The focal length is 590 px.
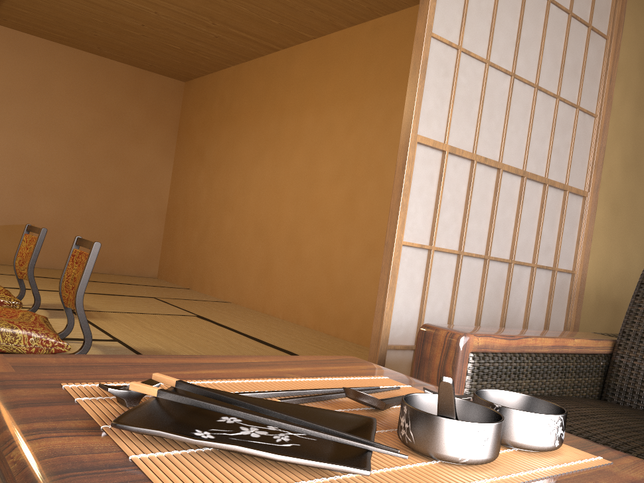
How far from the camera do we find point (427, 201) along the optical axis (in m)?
3.25

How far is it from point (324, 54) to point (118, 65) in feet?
10.0

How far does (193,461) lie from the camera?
39 centimetres

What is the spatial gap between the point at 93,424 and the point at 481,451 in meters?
0.29

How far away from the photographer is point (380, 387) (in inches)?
26.9

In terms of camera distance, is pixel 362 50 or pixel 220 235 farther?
pixel 220 235

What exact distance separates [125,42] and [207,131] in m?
1.26

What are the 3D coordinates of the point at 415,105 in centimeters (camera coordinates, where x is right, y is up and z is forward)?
(26, 37, 163)

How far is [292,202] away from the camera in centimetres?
524

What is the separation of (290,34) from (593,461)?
516cm

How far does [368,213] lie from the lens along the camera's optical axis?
14.5 ft

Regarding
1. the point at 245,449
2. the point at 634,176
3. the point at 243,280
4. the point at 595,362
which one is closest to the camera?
the point at 245,449

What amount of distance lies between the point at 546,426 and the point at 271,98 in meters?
5.48

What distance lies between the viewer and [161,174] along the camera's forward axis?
7350mm

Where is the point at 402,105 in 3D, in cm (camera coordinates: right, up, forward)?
(58, 98, 429)

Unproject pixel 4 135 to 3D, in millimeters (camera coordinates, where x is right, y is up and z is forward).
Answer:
(-3383, 1130, 6267)

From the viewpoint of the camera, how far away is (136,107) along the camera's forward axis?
7.10 metres

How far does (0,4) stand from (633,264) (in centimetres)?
577

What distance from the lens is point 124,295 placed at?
17.1ft

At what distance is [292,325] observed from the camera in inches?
191

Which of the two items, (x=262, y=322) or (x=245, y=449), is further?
(x=262, y=322)

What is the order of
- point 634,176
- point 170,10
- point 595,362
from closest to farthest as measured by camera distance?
1. point 595,362
2. point 634,176
3. point 170,10
